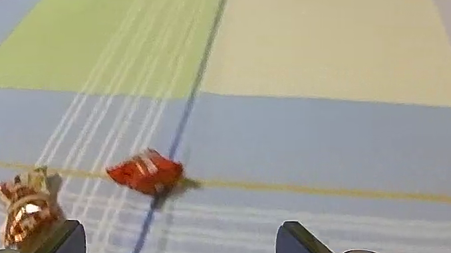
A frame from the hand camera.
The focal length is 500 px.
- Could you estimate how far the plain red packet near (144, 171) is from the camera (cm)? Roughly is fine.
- 24 cm.
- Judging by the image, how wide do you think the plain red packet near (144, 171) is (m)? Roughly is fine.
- 0.02 m.
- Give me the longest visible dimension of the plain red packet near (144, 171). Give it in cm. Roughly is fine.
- 3 cm.
